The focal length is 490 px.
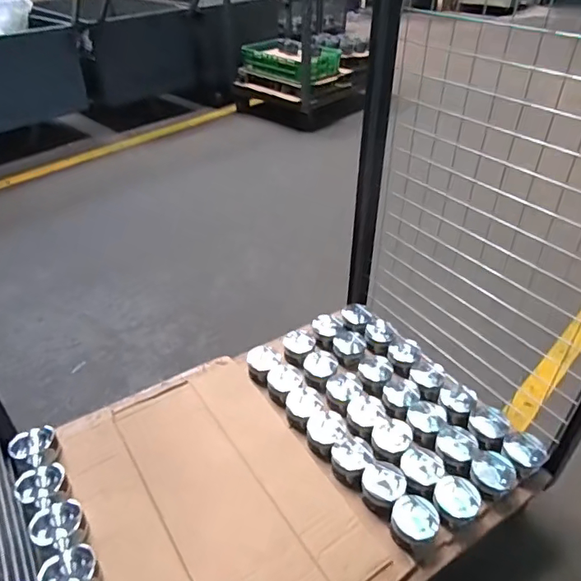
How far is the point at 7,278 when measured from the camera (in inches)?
74.79

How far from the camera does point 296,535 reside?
0.874 meters

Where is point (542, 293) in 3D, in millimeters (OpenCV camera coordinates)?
(509, 6, 987)

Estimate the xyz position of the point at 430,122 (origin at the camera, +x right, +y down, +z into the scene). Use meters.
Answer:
(0.302, -0.362, 1.052)

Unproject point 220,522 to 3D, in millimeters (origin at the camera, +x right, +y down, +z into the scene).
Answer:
(-127, 424, 896)

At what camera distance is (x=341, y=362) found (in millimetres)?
1286

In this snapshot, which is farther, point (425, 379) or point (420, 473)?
point (425, 379)

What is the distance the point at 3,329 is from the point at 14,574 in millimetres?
1178

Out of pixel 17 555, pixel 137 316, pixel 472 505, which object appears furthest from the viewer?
pixel 137 316

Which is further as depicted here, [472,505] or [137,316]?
[137,316]

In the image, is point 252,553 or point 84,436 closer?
point 252,553

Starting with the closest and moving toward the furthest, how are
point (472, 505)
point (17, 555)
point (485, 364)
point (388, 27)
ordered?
point (17, 555), point (472, 505), point (388, 27), point (485, 364)

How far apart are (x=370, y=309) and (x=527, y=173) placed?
0.634 metres

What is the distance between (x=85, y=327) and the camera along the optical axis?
178.4cm

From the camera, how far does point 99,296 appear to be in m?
1.924

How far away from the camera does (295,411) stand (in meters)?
1.121

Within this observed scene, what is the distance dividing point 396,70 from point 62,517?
111.1 centimetres

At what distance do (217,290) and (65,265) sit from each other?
2.228ft

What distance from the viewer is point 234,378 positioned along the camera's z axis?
117.5 centimetres

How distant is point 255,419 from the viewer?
1082 millimetres

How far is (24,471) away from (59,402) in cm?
54.9

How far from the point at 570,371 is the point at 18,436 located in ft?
3.785

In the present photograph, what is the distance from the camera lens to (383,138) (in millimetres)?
1179
